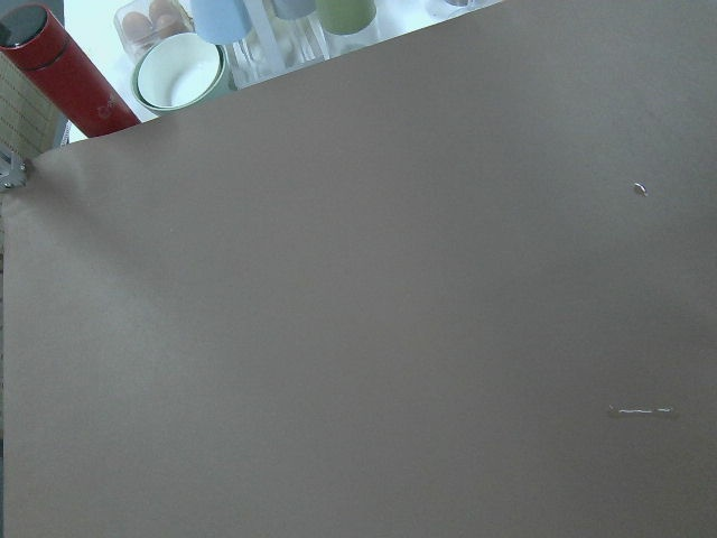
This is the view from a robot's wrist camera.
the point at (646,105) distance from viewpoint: 51.2 centimetres
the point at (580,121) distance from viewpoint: 51.7 centimetres
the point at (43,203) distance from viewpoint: 58.0 centimetres
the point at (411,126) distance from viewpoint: 54.7 centimetres
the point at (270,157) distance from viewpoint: 55.9 centimetres
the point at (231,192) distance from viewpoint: 55.0 centimetres
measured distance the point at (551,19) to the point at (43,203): 59.9 centimetres
